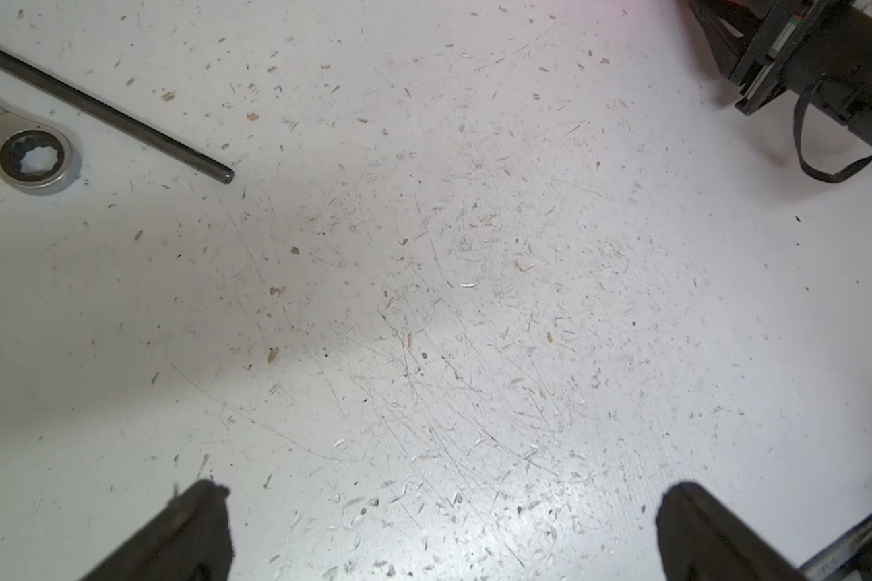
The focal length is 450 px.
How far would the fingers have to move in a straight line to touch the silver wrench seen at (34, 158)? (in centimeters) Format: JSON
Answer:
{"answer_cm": 26.7}
